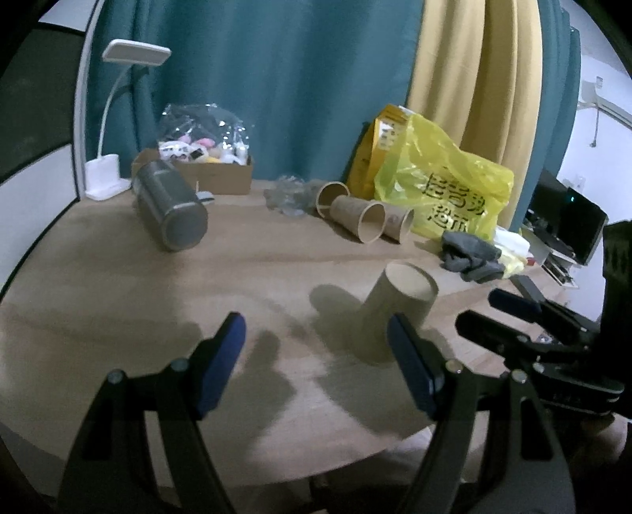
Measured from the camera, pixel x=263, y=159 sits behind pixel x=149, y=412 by 45.6 cm.
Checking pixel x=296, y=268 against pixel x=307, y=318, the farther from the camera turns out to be pixel x=296, y=268.
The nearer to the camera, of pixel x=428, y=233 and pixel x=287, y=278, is pixel x=287, y=278.
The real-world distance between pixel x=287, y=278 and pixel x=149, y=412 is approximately 20.9 cm.
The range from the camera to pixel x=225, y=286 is 25.1 cm.
